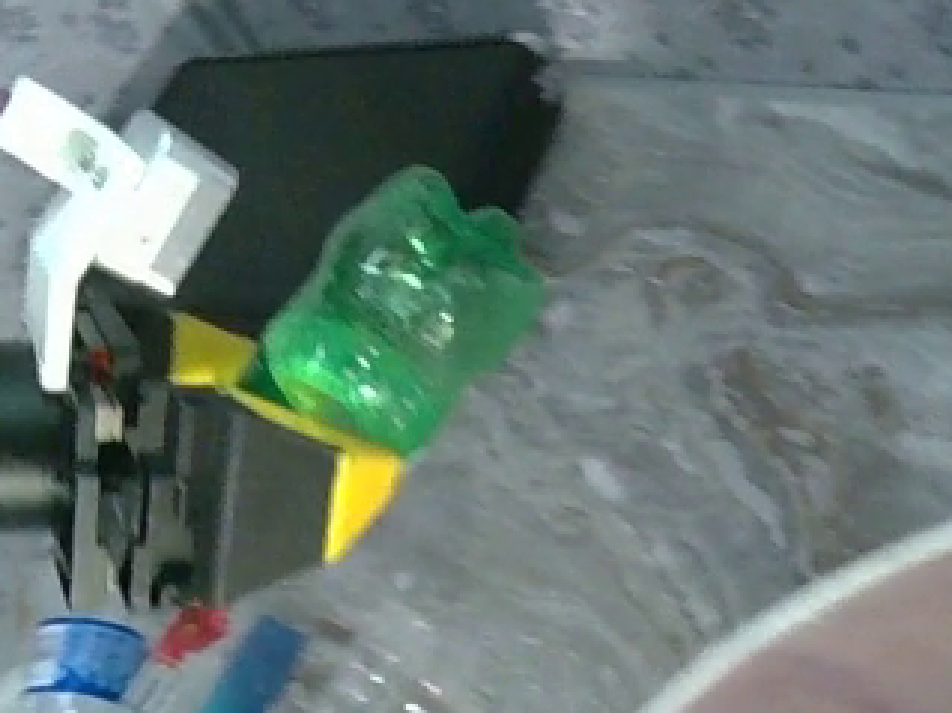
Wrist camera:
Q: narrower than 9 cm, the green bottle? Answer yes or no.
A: Yes
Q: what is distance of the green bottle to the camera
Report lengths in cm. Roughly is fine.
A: 33 cm
